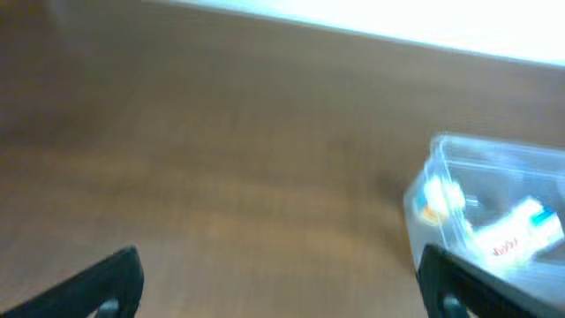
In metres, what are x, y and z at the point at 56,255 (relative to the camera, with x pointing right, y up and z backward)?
(-0.215, -0.091, -0.269)

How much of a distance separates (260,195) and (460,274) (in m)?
0.273

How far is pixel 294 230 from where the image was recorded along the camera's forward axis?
1.035 feet

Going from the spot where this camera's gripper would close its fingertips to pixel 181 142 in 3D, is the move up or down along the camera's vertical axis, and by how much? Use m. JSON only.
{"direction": "up", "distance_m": 0.056}

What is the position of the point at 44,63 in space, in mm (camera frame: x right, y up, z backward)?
(-367, 148, -435)

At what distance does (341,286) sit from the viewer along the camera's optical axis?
0.932 ft

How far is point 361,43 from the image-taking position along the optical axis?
586 mm

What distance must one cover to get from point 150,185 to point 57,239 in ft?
0.322

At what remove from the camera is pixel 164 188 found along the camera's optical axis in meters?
0.327

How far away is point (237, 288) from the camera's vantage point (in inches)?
10.70

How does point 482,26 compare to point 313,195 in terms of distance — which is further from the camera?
point 482,26

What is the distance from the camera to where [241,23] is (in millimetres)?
578

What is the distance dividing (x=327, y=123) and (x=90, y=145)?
12.45 inches

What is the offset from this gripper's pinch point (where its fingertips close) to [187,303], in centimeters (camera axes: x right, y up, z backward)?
(-8.6, -9.6, -16.3)

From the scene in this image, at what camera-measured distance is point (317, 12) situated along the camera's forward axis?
0.598m

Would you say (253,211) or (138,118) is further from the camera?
(138,118)

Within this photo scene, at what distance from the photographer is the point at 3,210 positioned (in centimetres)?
28.8

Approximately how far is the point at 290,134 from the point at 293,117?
3.5cm

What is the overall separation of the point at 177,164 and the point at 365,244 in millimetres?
240

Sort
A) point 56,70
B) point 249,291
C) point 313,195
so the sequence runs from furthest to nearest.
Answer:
1. point 56,70
2. point 313,195
3. point 249,291

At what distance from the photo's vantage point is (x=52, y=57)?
1.458 feet

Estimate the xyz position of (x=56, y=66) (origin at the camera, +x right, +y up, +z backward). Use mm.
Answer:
(-348, 143, -434)

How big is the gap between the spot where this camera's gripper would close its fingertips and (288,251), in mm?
214

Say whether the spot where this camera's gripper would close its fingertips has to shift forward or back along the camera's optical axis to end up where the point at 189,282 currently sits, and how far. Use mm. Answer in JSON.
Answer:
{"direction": "forward", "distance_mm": 174}

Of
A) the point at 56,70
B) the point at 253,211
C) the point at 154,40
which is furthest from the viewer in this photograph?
the point at 154,40

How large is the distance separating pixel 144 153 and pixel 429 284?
1.136ft

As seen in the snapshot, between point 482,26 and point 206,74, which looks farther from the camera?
point 482,26
